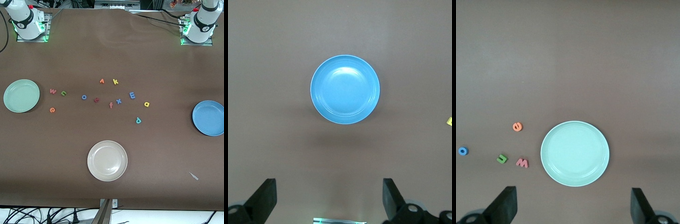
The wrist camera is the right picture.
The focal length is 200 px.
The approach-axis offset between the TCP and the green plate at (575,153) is 41.3 cm.
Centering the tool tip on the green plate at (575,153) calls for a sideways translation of 2.4 cm to the left.
